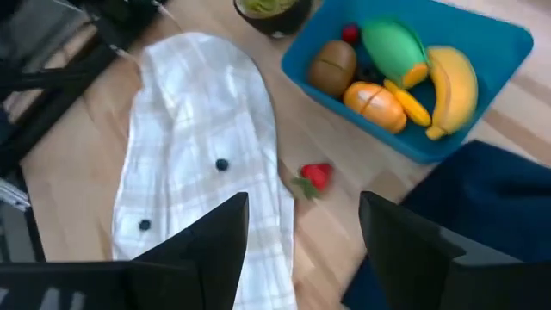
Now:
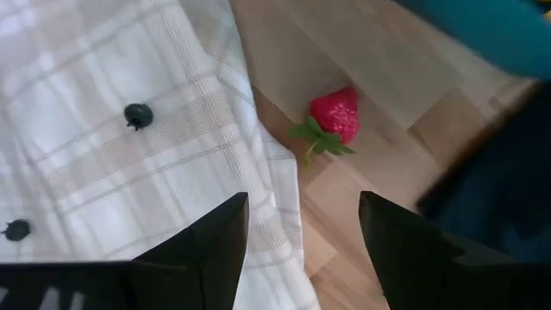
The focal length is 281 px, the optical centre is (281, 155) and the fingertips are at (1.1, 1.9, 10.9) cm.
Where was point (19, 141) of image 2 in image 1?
[165, 175]
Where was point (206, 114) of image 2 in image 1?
[252, 166]
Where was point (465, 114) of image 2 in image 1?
[394, 183]
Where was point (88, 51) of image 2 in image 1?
[209, 136]
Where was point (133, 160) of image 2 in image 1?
[213, 188]
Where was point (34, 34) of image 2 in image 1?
[191, 128]
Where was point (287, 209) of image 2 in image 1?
[285, 228]
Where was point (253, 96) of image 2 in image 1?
[277, 162]
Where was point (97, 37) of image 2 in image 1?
[215, 130]
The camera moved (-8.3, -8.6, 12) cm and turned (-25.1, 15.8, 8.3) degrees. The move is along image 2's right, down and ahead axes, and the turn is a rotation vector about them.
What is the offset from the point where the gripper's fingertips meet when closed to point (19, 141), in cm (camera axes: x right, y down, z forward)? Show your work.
In image 1: (165, 175)
Lens distortion: small
With the camera's turn undone = (165, 175) rotated by (25.1, -15.8, -8.3) degrees = (43, 67)
Parallax in y = 67 - 141 = -74 px
Pixels from centre = 67 - 155 = -88 px
Depth = (focal length * move down - pixels from centre * move ahead) / parallax = (281 * (-8.6) - (-88) * 12) / (-74) = (-2416.6 - (-1056)) / (-74) = -1360.6 / (-74) = 18.4 cm
Right of the camera ≈ -17.4 cm
Down from the camera ≈ -0.9 cm
Offset = (right, down, depth) - fingertips = (-17.4, -0.9, 18.4) - (1.1, 1.9, 10.9) = (-18.5, -2.8, 7.5) cm
Between the fingers? no
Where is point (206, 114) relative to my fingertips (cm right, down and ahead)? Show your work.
In image 1: (252, 166)
Lens distortion: small
With the camera's turn undone = (252, 166) rotated by (25.1, -15.8, -8.3) degrees = (154, 43)
Parallax in y = 43 - 114 = -71 px
Pixels from centre = 43 - 155 = -112 px
Depth = (focal length * move down - pixels from centre * move ahead) / parallax = (281 * (-8.6) - (-112) * 12) / (-71) = (-2416.6 - (-1344)) / (-71) = -1072.6 / (-71) = 15.1 cm
Right of the camera = (x - centre x) * depth / focal length = (206 - 281) * 15.1 / 281 = -4.0 cm
Down from the camera = (y - centre y) * depth / focal length = (114 - 155) * 15.1 / 281 = -2.2 cm
Offset = (right, down, depth) - fingertips = (-4.0, -2.2, 15.1) - (1.1, 1.9, 10.9) = (-5.1, -4.1, 4.2) cm
Between the fingers? no
